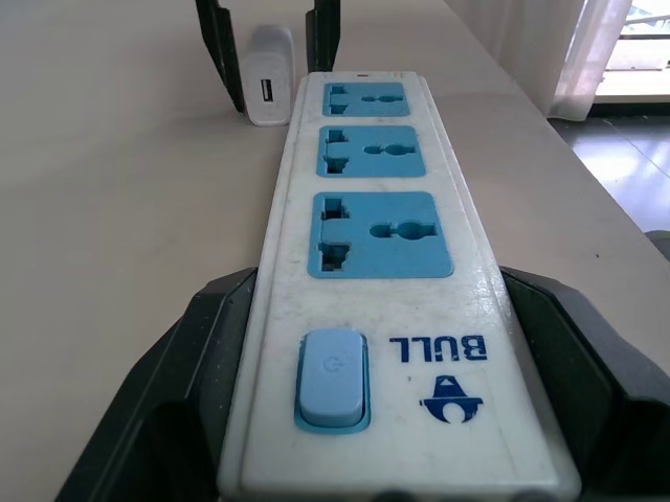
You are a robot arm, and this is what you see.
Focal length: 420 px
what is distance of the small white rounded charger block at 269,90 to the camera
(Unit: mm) Approximately 187 mm.
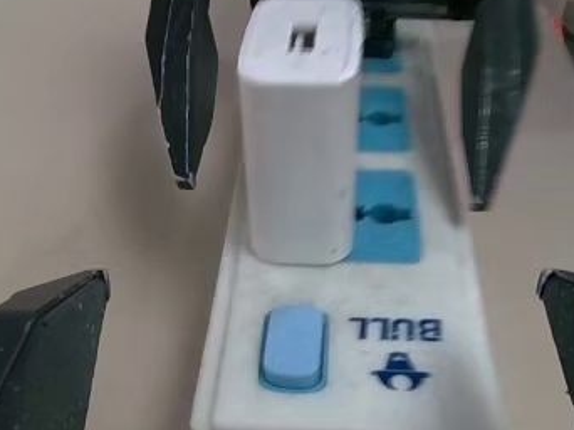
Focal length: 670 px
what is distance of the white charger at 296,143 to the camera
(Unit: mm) Approximately 120 mm.
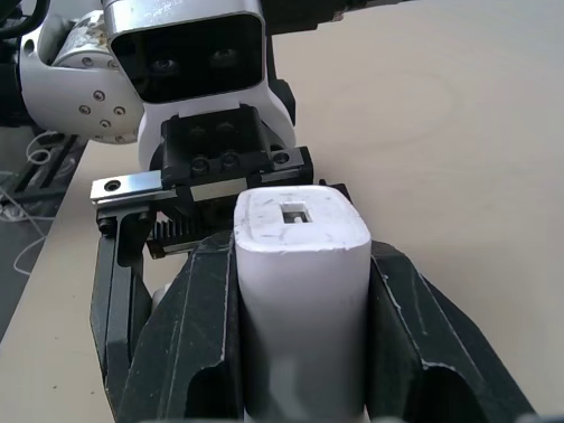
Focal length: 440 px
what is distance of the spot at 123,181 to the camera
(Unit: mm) Approximately 135 mm.
